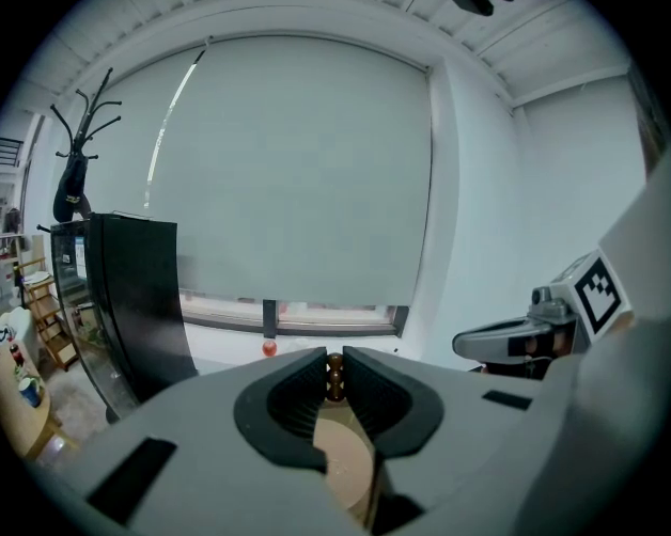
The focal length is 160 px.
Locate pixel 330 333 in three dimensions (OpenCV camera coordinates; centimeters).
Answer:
(-3.2, 44.5, 104.2)

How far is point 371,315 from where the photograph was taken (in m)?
1.217

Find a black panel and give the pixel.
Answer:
(131, 305)

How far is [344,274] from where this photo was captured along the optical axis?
88.0 cm

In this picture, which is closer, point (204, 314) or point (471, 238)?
point (471, 238)

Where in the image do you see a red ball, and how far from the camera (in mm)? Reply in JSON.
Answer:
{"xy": [268, 346], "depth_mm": 767}

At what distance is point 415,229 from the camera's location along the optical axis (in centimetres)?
91.6

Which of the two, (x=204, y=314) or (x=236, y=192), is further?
(x=204, y=314)

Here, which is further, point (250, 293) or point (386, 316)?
point (386, 316)

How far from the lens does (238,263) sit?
0.762 meters

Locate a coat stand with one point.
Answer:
(80, 157)

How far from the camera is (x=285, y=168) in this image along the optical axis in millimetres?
720

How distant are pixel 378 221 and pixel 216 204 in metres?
0.870

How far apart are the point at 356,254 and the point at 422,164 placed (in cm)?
72.8

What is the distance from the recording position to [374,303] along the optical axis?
0.949 meters

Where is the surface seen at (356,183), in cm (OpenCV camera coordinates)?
(11.1, -45.4, 80.0)

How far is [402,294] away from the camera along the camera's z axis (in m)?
0.979

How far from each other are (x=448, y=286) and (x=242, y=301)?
1334mm

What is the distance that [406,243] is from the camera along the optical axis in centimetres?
92.2

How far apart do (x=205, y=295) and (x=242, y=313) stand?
318mm
